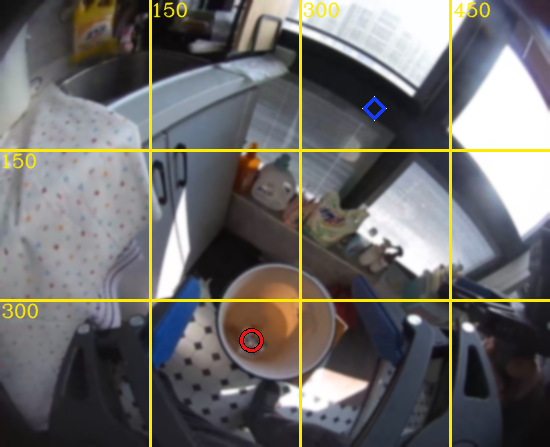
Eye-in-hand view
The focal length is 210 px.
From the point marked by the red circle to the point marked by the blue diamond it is 758 mm.
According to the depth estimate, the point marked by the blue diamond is 526 mm from the camera.
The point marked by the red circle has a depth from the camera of 508 mm.
